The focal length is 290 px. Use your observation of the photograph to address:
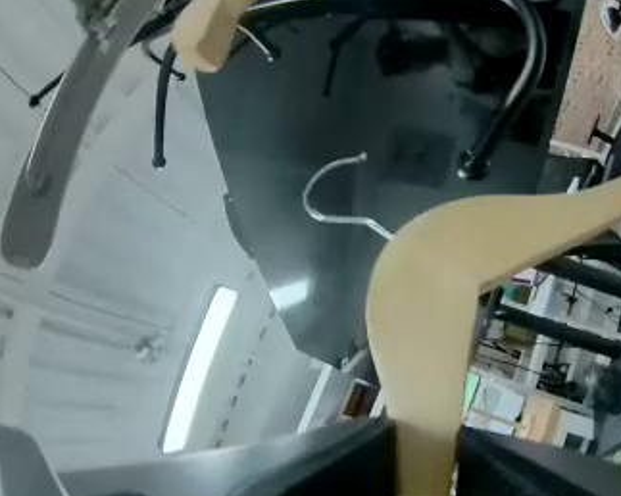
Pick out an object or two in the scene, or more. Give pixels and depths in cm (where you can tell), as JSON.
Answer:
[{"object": "metal hook", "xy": [310, 208], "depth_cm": 61.8}, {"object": "light wooden hanger", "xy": [448, 281]}]

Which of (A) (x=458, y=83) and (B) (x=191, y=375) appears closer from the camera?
(A) (x=458, y=83)

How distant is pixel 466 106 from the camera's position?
0.985 feet

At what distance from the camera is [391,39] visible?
317 mm

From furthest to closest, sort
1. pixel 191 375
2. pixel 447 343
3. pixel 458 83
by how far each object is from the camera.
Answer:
pixel 191 375 → pixel 458 83 → pixel 447 343

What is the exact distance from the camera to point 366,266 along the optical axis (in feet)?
2.004

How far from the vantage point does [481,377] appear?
99.2 centimetres

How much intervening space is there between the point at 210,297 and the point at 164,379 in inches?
37.42

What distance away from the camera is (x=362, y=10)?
0.320 meters

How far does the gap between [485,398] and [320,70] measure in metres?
1.223

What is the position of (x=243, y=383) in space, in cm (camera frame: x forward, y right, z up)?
(294.5, -74.5, -134.3)

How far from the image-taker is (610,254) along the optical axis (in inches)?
26.15

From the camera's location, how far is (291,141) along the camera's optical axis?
0.542 m

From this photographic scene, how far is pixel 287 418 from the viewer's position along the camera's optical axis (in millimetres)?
2789

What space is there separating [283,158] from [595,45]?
3807 mm

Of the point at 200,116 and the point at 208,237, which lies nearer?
the point at 200,116

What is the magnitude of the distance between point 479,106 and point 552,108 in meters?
0.091

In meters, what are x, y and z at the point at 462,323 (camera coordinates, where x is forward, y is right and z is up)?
(0.095, 0.054, -0.029)
